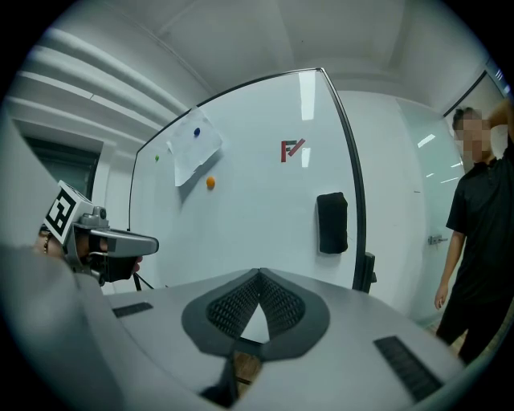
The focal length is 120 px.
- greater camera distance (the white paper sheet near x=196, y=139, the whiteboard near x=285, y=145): The white paper sheet
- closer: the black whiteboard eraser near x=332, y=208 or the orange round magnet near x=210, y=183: The black whiteboard eraser
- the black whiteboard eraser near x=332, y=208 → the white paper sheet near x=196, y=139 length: 18.8 in
